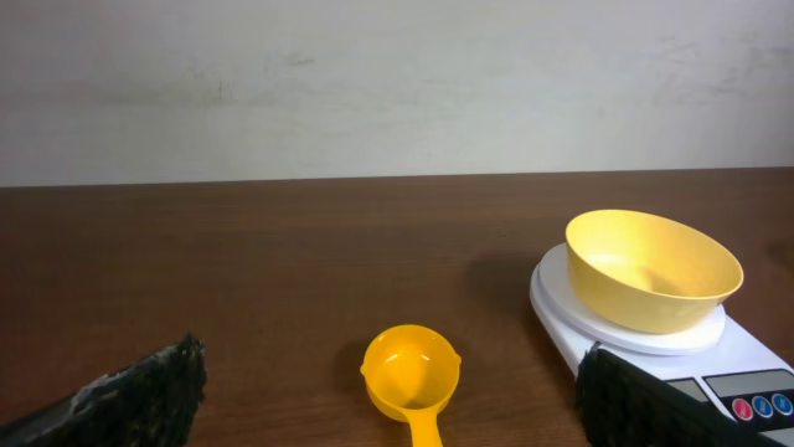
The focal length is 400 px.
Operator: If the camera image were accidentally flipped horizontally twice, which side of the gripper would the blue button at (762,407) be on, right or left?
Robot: right
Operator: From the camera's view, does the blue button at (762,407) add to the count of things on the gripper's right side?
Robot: yes
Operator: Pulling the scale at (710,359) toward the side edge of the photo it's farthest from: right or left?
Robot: left
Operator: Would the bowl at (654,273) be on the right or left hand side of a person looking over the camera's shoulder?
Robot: right
